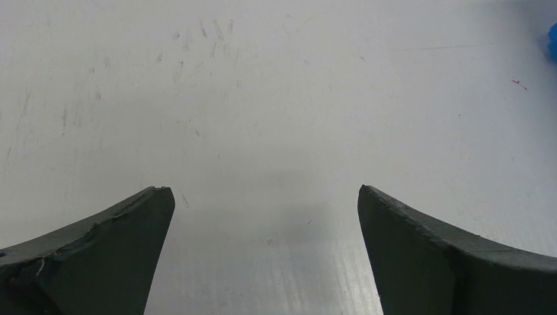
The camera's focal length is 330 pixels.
**Question:** Taking depth into account, what's the distance between pixel (440, 20) and pixel (40, 118)? Tell me briefly.
**Answer:** The Euclidean distance from pixel (440, 20) to pixel (40, 118) measures 319 millimetres.

**Question:** Assess if pixel (305, 284) is at a larger distance from the camera than pixel (388, 186). Answer yes or no.
**Answer:** No

**Question:** Which one is farther, camera-wise: pixel (40, 118) or pixel (440, 20)? Tell me briefly.
**Answer:** As for pixel (40, 118) and pixel (440, 20), the farther away is pixel (440, 20).

**Question:** I need to know: is pixel (188, 47) nearer the camera than pixel (53, 160) is? Answer yes or no.
**Answer:** No

**Question:** Distance from pixel (305, 284) to pixel (188, 47)? Tell me briefly.
**Answer:** Taking depth into account, pixel (188, 47) and pixel (305, 284) are 190 millimetres apart.

**Question:** Give me the depth of pixel (363, 309). Tell me briefly.
**Answer:** The z-distance from the camera to pixel (363, 309) is 196 millimetres.

**Question:** What's the as-the-crow-flies distance from pixel (363, 309) to pixel (388, 186)? Tell me briefly.
**Answer:** A string stretched from pixel (363, 309) to pixel (388, 186) would measure 83 millimetres.

